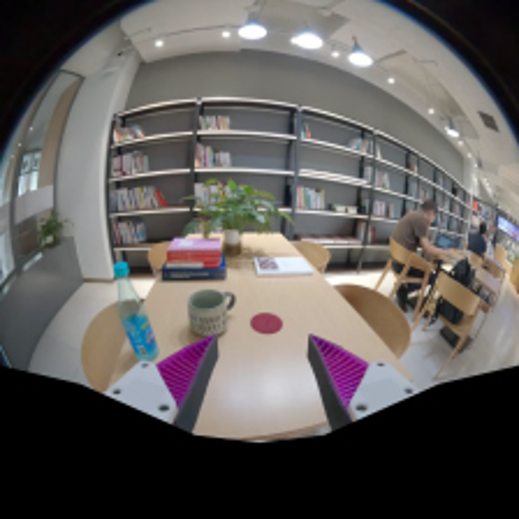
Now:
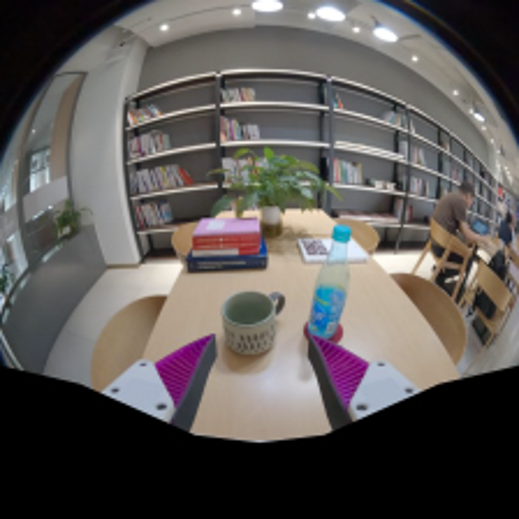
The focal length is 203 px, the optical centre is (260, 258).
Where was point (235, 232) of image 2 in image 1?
[200, 249]
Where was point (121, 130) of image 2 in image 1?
[106, 147]
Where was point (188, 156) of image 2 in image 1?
[164, 179]
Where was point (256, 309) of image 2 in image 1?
[211, 301]
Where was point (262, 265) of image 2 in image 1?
[222, 277]
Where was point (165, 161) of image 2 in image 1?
[143, 182]
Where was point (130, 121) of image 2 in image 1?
[115, 139]
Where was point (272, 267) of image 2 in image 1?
[230, 279]
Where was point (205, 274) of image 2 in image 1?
[176, 282]
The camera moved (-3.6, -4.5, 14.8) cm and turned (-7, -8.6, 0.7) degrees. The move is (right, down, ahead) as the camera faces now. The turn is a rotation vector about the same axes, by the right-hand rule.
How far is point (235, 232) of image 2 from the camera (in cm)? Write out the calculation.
In image 1: (200, 249)
Lens distortion: small
Corrected for the turn = (200, 249) rotated by (7, 8.6, -0.7) degrees = (231, 225)
Shift in y = 225 - 232 = -7 px, too small to triangulate
Estimated depth ≈ 59.6 cm
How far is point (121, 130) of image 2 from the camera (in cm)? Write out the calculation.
In image 1: (106, 147)
Lens distortion: too large to triangulate
Estimated depth ≈ 142.6 cm
